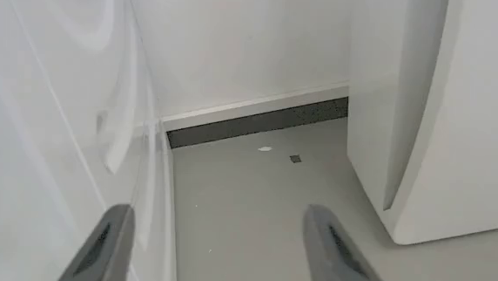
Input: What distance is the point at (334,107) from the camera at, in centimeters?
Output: 83.6 cm
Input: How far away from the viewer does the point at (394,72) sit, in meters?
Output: 0.475 m
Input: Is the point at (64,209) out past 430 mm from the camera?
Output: no
